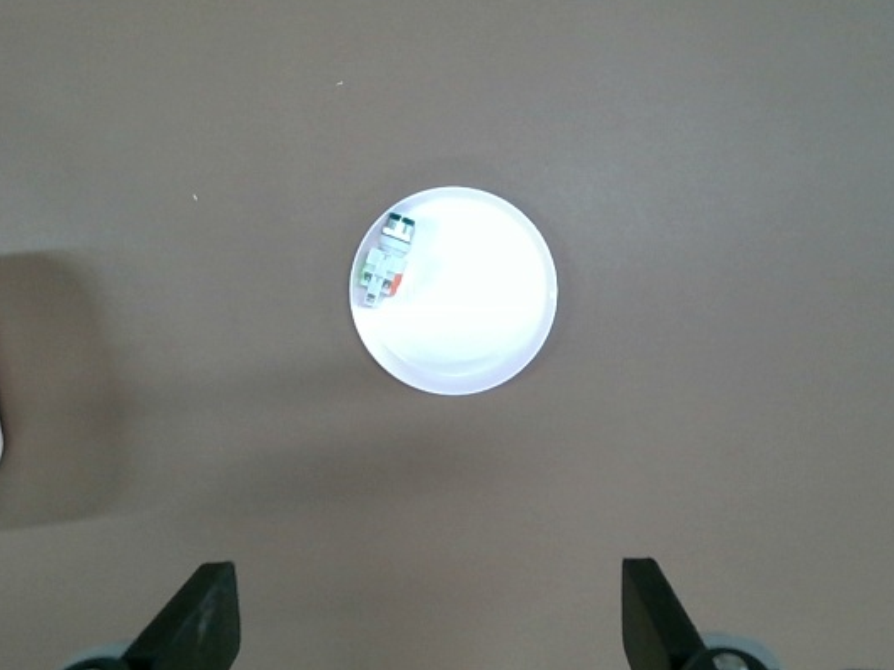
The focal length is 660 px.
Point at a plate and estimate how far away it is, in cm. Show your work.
Location: (466, 319)
Edge pixels: (453, 186), (453, 394)
Apparent span = 394 - 186 = 208 px
True span: about 18.5 cm
Depth = focal length * true span / apparent span = 660 * 18.5 / 208 = 58.7 cm
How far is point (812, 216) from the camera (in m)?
0.583
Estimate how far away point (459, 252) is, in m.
0.589
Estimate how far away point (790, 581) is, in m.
0.617
